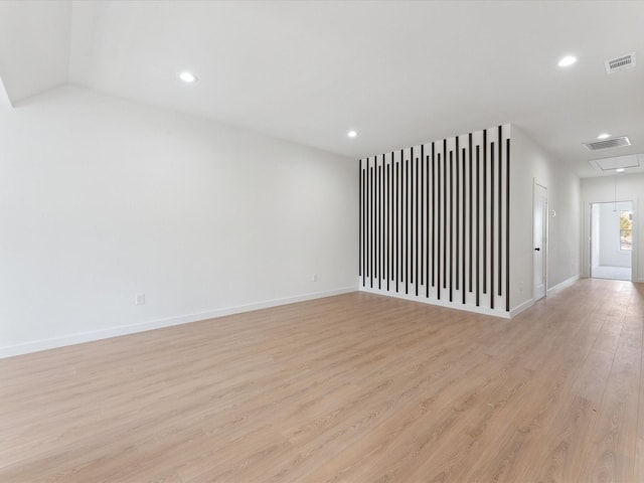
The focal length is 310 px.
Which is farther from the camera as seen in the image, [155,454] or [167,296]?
[167,296]

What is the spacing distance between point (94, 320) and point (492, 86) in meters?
5.24

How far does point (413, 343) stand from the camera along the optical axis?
3496 mm

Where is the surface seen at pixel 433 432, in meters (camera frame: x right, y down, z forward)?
(0.70, 1.20, 1.93)

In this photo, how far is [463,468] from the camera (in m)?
1.63

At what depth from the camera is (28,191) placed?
318 centimetres

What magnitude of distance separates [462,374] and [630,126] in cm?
477

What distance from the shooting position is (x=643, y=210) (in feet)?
25.7

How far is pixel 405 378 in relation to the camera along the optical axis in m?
2.64

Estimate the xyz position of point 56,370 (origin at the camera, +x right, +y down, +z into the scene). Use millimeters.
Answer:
(-2413, 1177, 2793)

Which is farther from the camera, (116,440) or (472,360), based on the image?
(472,360)

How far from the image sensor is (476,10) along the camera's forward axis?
7.36 ft

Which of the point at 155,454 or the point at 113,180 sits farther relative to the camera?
the point at 113,180

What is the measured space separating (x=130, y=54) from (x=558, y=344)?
5350 millimetres

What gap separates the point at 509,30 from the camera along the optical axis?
246cm

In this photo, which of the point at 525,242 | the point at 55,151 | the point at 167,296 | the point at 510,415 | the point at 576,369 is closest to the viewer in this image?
the point at 510,415

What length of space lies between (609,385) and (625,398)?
21cm

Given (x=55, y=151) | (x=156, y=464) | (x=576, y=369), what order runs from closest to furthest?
(x=156, y=464) < (x=576, y=369) < (x=55, y=151)

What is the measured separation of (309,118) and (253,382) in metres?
3.50

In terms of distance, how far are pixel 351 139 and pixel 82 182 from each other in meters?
3.91

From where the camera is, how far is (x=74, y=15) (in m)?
2.37

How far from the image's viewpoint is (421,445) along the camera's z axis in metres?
1.81

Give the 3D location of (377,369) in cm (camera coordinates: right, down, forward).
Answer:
(51, 118, 282)
